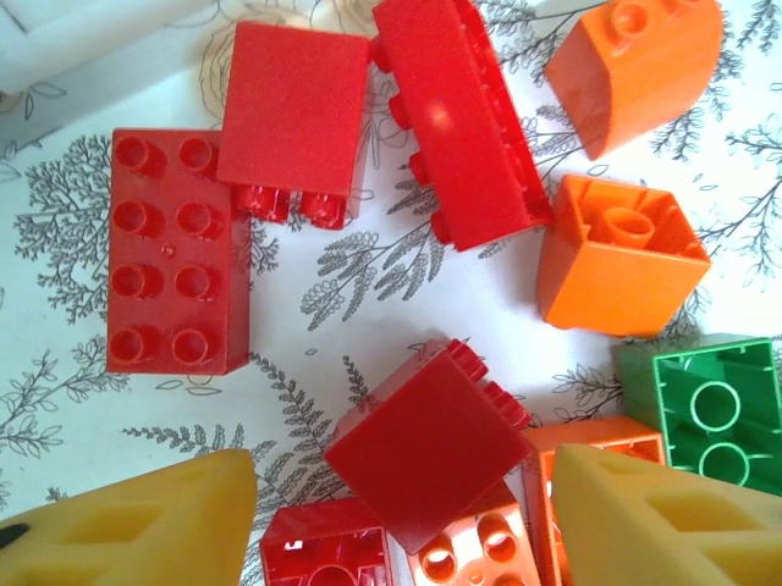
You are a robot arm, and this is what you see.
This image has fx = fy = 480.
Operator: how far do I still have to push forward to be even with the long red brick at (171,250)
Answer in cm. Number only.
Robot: 4
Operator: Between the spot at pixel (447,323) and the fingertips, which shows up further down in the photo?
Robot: The fingertips.
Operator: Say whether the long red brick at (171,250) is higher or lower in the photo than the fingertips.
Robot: Higher.
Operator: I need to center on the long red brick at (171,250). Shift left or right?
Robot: left
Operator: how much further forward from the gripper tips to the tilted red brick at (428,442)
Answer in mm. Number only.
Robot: 13
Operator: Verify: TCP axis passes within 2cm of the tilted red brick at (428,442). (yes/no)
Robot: Yes.
